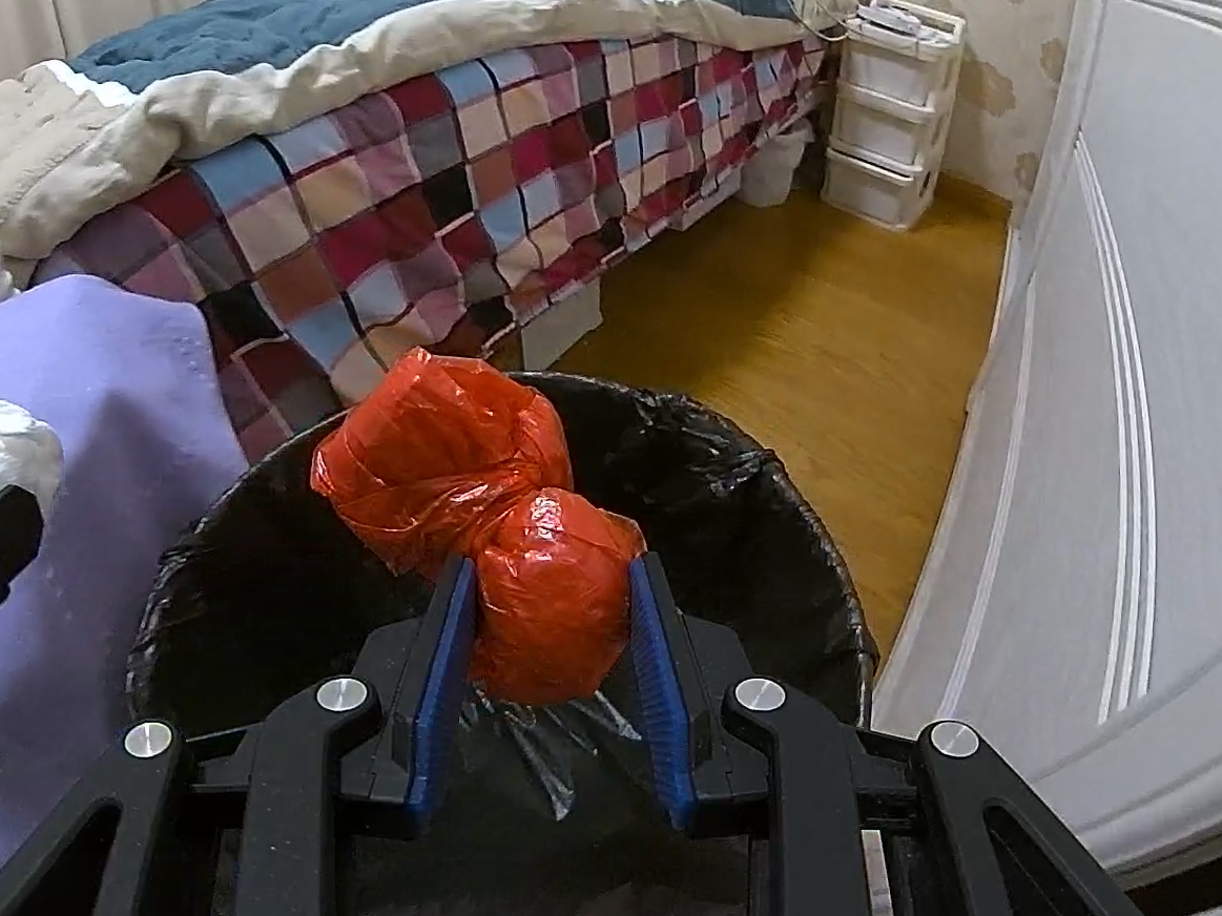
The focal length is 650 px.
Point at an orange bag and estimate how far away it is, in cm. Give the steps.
Pixel: (450, 458)
Opposite edges: (380, 385), (614, 661)
Span in pixels = sqrt((614 - 380)^2 + (661 - 385)^2) = 362 px
Physical span ≈ 6.9 cm
Depth = focal length * physical span / span in pixels = 650 * 6.9 / 362 = 12.4 cm
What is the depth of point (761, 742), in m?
0.069
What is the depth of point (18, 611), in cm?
14.4
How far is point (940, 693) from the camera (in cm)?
41.3
